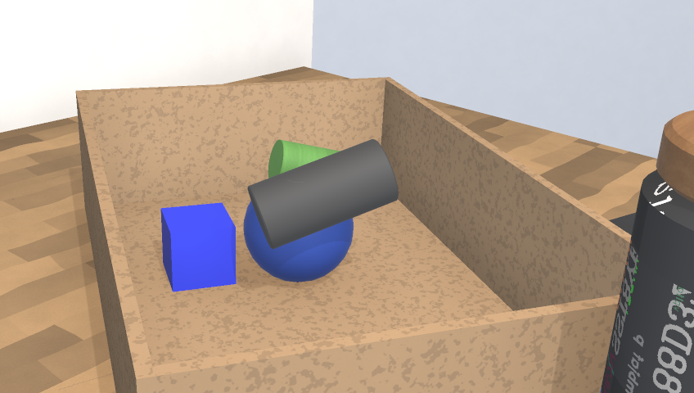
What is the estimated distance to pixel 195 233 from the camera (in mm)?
410

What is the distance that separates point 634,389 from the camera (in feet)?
0.800

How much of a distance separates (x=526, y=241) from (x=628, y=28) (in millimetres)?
2833

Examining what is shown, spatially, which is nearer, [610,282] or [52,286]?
[610,282]

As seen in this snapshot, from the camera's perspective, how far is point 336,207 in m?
0.377

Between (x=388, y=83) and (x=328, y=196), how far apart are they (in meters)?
0.188

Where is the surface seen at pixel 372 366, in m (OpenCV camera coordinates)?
(0.008, 0.052, 0.254)

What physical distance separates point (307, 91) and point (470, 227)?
14.9cm

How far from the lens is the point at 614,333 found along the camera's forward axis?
25.9cm

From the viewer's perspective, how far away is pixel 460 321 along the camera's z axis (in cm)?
26.5

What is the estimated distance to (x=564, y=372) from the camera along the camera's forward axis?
0.284m

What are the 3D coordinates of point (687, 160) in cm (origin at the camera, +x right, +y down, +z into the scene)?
(9.0, -0.9, 22.0)

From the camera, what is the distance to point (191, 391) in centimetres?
23.5

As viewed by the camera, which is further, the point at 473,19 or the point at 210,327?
the point at 473,19

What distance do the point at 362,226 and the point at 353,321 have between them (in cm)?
11.1

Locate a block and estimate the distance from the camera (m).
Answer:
[198, 246], 0.413 m

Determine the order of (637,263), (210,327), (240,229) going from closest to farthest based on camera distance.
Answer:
(637,263), (210,327), (240,229)

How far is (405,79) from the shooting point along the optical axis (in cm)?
303.3
